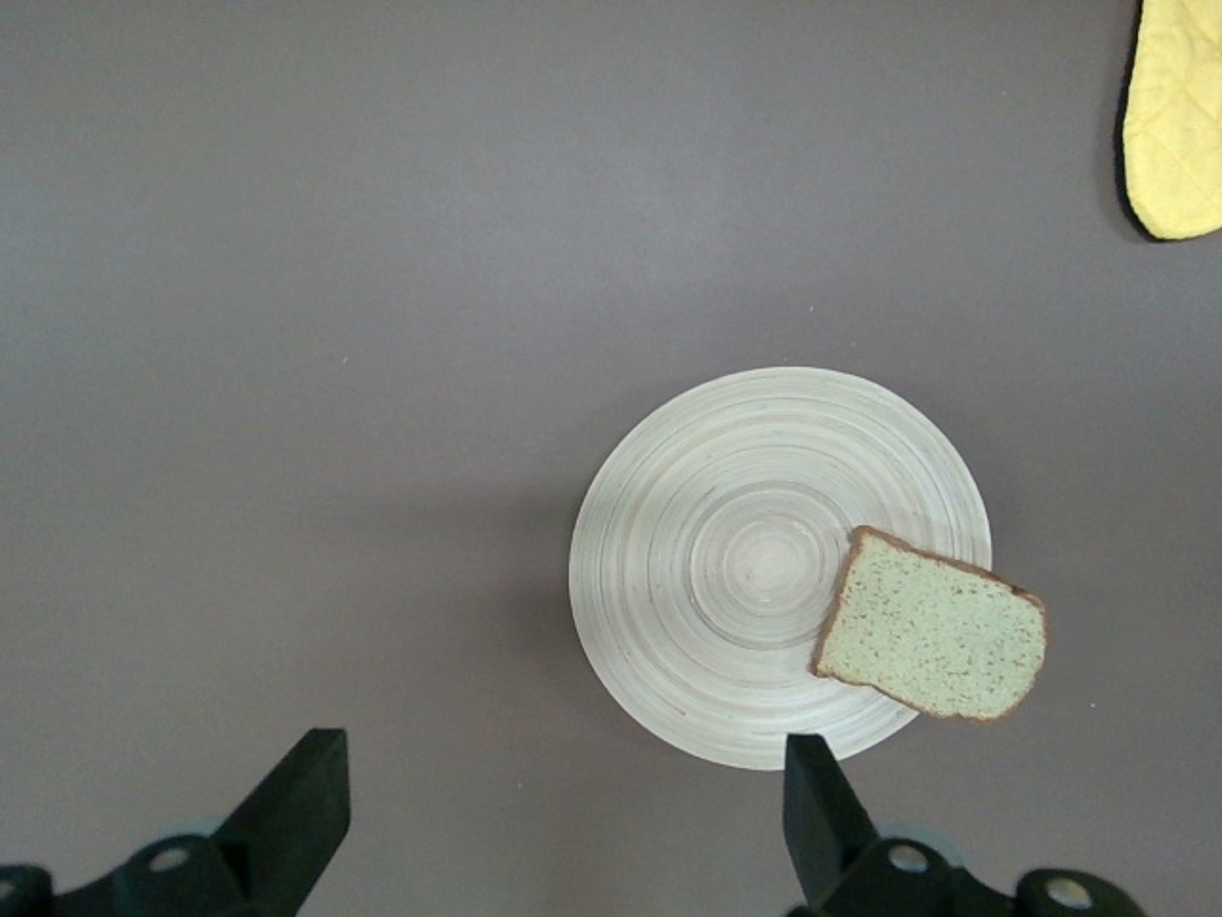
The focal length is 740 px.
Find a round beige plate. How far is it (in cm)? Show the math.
Location: (718, 516)
Endpoints: (681, 748), (861, 379)
Apparent size = sqrt((861 - 681)^2 + (748 - 379)^2) = 411 px
Real size: about 29.6 cm
Depth = focal length * real size / apparent size = 740 * 29.6 / 411 = 53.3 cm
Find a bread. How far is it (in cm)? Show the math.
Location: (927, 629)
Endpoints: (910, 705), (960, 562)
Apparent size = sqrt((960 - 910)^2 + (705 - 562)^2) = 151 px
Real size: about 10.7 cm
Depth = focal length * real size / apparent size = 740 * 10.7 / 151 = 52.4 cm
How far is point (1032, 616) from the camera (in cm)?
48.9
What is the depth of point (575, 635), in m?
0.568
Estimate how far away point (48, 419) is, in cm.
54.2
